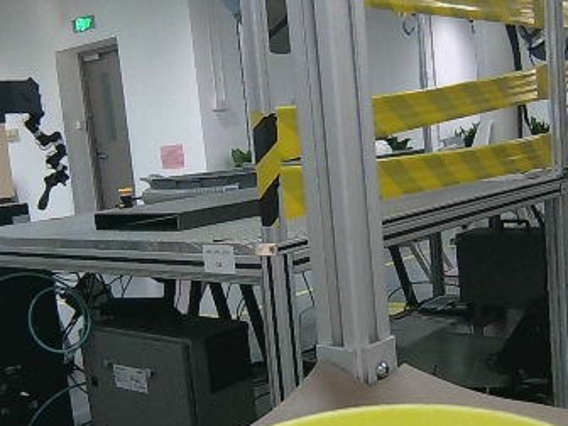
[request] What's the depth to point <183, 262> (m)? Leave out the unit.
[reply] 1.48
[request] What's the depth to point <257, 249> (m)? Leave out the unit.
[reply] 1.33
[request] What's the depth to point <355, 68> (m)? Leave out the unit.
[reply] 0.42
